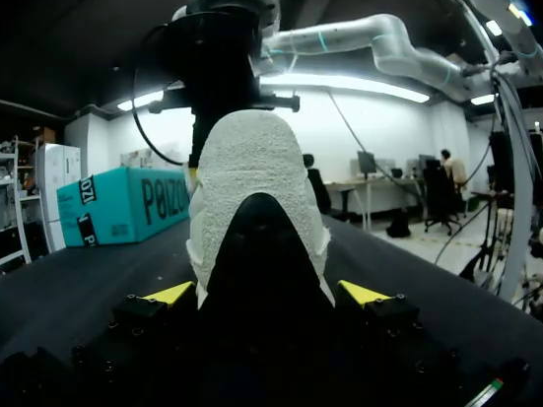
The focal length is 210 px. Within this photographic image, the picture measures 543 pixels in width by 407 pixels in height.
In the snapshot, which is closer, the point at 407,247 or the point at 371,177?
the point at 407,247

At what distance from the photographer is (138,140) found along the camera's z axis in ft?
10.06

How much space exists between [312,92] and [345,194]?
7.397 feet

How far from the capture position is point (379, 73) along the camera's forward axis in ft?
9.34

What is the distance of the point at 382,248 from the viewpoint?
216 mm

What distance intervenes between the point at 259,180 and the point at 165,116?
3.86 meters

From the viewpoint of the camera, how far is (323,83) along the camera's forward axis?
3.05 metres

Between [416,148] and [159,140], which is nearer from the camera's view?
[159,140]

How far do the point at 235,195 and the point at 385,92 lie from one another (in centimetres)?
443.9

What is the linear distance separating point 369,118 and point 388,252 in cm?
402.3

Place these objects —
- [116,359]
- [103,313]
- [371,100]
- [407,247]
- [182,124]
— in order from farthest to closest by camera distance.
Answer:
[371,100], [182,124], [407,247], [103,313], [116,359]

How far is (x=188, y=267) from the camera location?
22.1 centimetres

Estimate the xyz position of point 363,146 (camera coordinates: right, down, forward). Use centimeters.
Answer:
(164.1, -103.8, 338.9)

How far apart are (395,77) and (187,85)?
14.192 feet

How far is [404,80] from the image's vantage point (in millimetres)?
2909

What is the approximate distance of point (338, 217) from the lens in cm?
218.5

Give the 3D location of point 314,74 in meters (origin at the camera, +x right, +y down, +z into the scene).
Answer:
(0.678, -2.014, 2.745)

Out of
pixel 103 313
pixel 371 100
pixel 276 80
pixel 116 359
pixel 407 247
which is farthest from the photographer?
pixel 371 100

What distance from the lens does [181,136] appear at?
3.12 m

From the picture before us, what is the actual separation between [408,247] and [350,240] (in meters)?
2.33

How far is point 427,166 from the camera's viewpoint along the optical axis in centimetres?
264.5

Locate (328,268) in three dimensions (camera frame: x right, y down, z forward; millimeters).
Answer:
(55, 62, 188)

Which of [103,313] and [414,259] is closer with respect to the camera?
[103,313]
